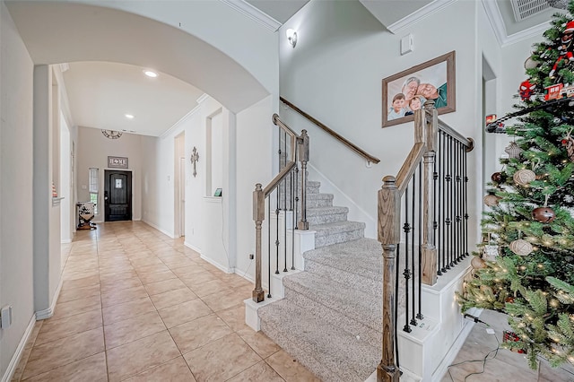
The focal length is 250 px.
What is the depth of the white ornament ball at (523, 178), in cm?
146.1
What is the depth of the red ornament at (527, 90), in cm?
164.9
